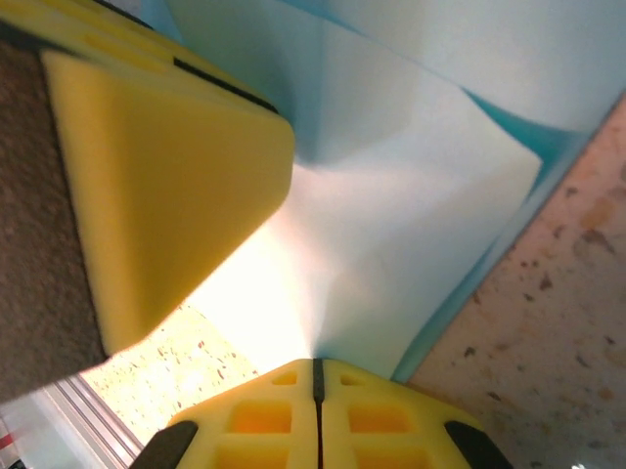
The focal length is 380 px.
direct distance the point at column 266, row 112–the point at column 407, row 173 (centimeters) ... 2.5
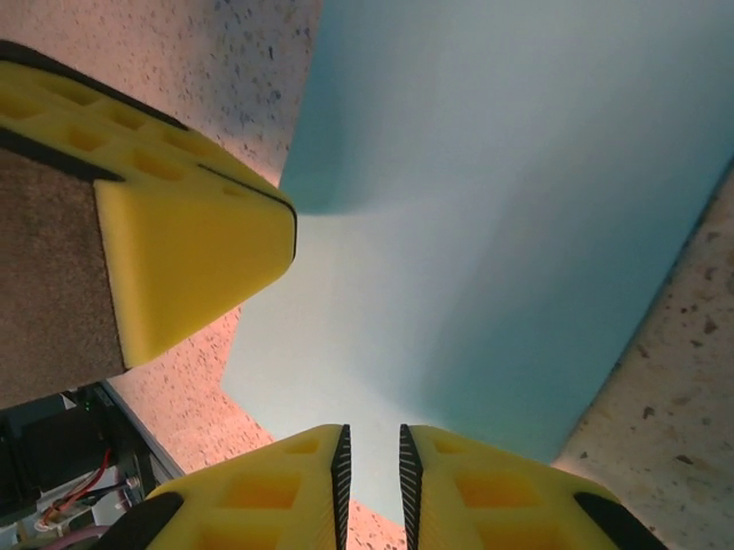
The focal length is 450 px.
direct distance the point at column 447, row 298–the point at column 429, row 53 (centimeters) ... 5.3
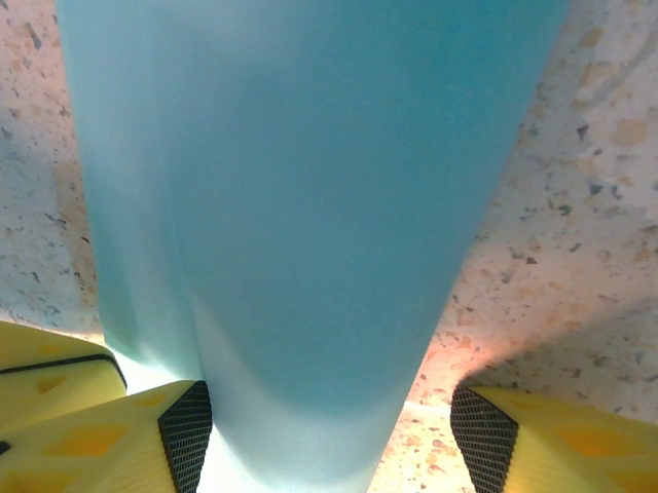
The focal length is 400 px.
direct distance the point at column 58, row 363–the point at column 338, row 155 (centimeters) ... 7.9
